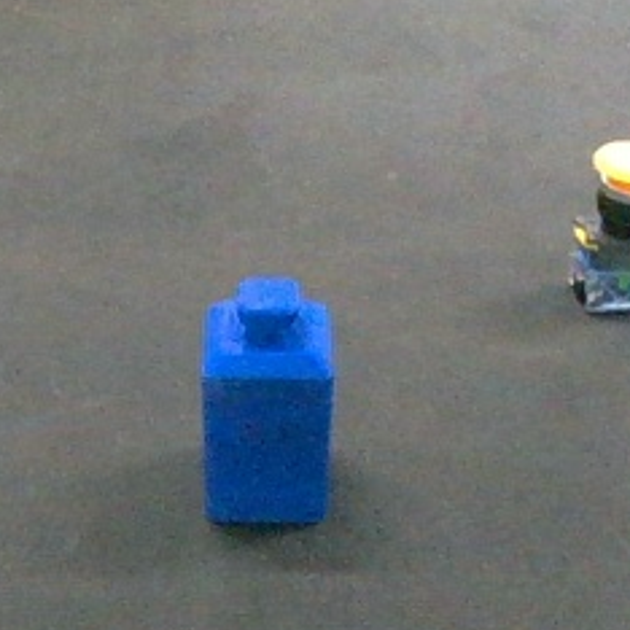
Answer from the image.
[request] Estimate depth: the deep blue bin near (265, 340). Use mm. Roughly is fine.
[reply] ~378 millimeters
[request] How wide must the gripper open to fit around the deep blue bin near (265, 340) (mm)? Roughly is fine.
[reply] ~44 millimeters
